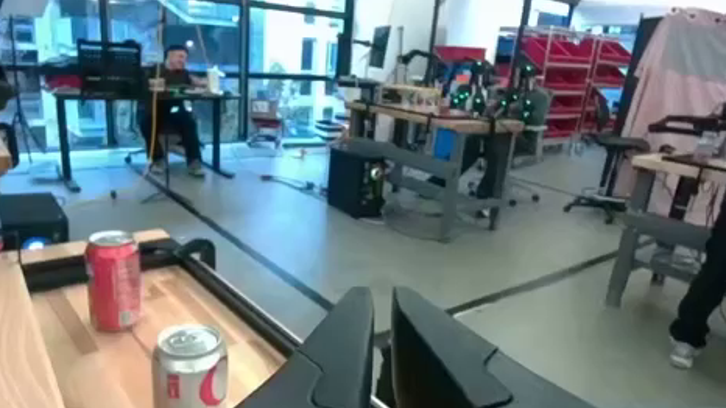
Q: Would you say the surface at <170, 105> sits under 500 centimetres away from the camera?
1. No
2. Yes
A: 2.
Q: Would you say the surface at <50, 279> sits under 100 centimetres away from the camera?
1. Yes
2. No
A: 1.
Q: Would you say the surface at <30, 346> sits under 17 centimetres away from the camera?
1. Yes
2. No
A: 2.
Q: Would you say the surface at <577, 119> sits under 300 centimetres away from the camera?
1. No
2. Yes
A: 1.
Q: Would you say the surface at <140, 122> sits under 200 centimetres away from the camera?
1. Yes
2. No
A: 2.
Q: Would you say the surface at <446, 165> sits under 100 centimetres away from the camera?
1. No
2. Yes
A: 1.
